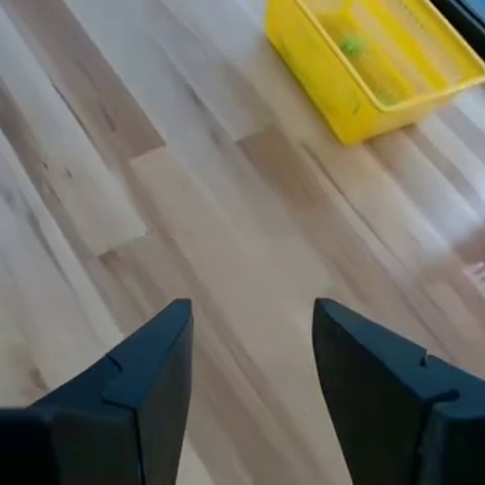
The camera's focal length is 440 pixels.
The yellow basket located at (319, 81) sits 0.258 m from the gripper's fingertips.
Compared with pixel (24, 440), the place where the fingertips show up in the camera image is higher.
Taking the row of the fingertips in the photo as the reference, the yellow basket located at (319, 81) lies above it.
